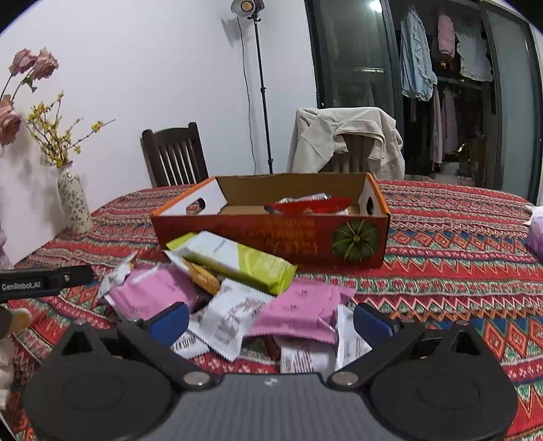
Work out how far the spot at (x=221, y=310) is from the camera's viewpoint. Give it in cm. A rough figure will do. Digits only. 21
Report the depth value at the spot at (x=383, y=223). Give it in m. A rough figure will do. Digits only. 0.27
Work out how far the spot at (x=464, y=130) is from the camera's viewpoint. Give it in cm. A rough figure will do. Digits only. 250
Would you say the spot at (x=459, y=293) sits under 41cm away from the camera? yes
